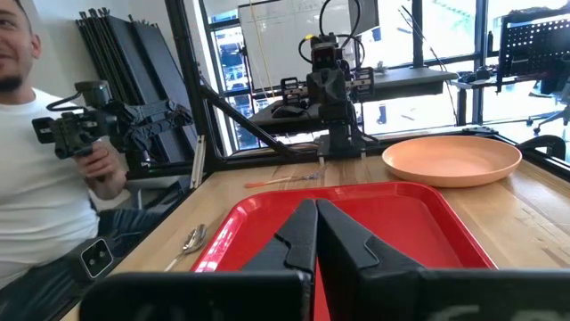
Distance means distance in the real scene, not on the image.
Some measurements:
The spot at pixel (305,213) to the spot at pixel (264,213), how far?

447 mm

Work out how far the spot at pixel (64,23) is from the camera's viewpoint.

2263 mm

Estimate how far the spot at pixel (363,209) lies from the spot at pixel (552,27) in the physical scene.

2335 mm

